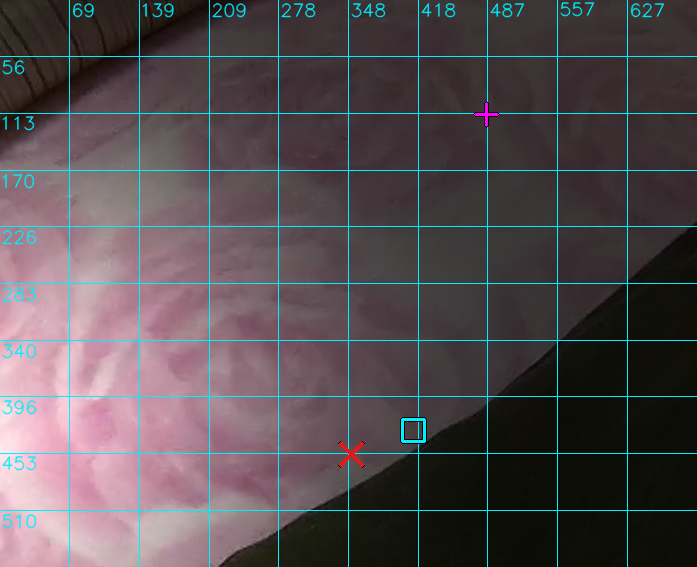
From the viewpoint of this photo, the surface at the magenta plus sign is 27.3 cm away.
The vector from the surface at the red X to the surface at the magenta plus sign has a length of 14.4 cm.
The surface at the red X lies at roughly 19.0 cm from the camera.
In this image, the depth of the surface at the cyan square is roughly 19.3 cm.
